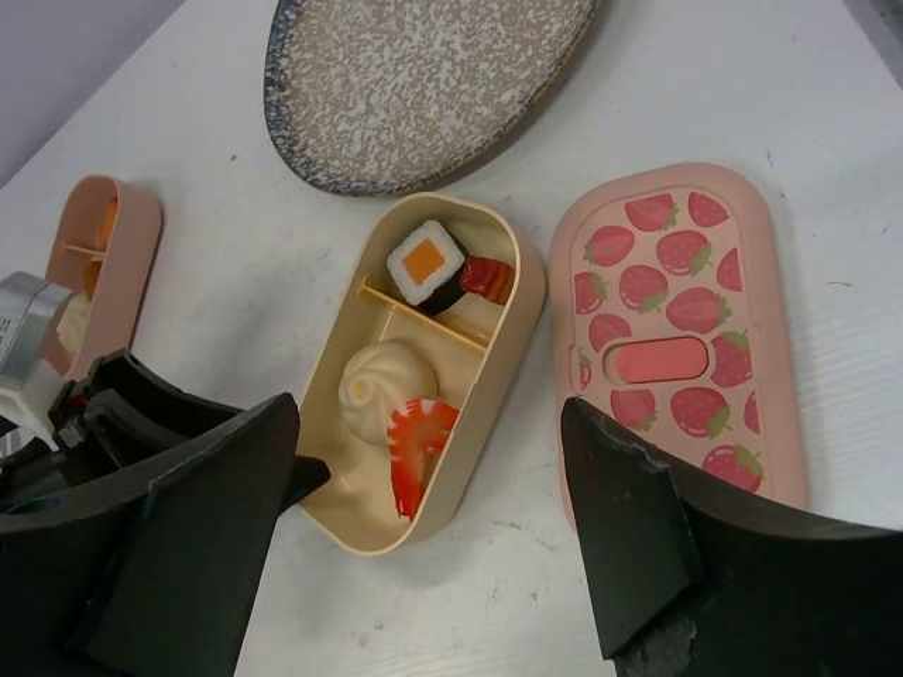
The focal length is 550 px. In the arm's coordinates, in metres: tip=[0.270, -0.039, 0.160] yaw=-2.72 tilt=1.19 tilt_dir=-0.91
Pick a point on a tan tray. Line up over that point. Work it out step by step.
Tan tray: at (474, 344)
Where the gripper would land: (591, 439)
Offset right in the picture ≈ -0.052 m
Offset up in the picture ≈ 0.050 m
Picture right, in the arm's axes = (cos(yaw), sin(yaw)) = (cos(-2.72), sin(-2.72)) = (-0.912, -0.409)
Picture up, in the arm's axes = (-sin(yaw), cos(yaw)) = (0.409, -0.912)
Move = offset right × picture right + offset up × picture up = -0.052 × (-0.912, -0.409) + 0.050 × (0.409, -0.912) = (0.068, -0.024) m
Target = tip + move = (0.270, -0.039) + (0.068, -0.024) = (0.338, -0.063) m
Distance to move = √(0.068² + (-0.024)²) = 0.072 m
Lined up already (within 0.02 m)? 0.072 ≥ 0.02, so no
